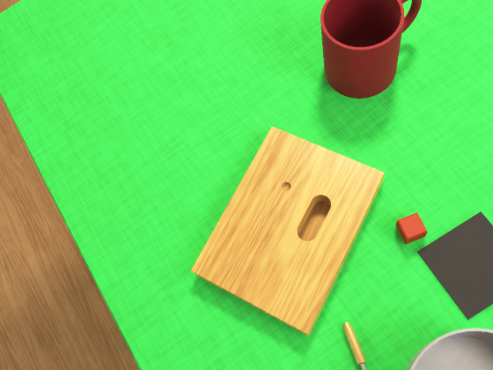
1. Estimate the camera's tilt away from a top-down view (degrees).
23 deg
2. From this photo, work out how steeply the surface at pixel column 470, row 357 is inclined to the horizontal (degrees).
0 deg
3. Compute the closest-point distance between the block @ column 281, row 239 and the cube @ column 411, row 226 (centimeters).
2.8 centimeters
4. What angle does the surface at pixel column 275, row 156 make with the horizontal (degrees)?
0 deg
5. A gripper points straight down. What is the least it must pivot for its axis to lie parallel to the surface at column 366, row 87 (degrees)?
0 deg
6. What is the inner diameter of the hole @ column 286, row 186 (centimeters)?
0.9 centimeters
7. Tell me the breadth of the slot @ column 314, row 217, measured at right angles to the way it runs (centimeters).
2.0 centimeters
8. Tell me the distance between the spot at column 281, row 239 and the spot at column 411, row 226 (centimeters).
12.0 centimeters
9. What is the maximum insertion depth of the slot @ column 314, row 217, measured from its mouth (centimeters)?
2.0 centimeters
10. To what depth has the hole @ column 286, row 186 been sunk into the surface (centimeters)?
0.4 centimeters
